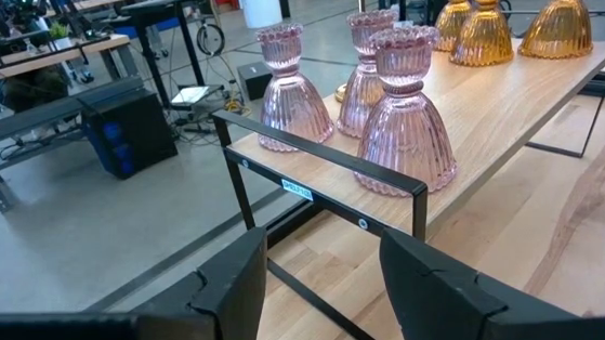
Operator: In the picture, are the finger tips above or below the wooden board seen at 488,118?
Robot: below
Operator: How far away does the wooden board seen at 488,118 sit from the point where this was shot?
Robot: about 29.1 centimeters
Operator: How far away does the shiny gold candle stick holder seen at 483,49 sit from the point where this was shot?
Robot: about 38.7 centimeters
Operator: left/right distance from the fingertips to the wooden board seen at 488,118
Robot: right: 15.2 centimeters
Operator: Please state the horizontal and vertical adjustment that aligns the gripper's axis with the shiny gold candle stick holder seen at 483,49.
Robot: right: 20.0 centimeters, then up: 6.1 centimeters
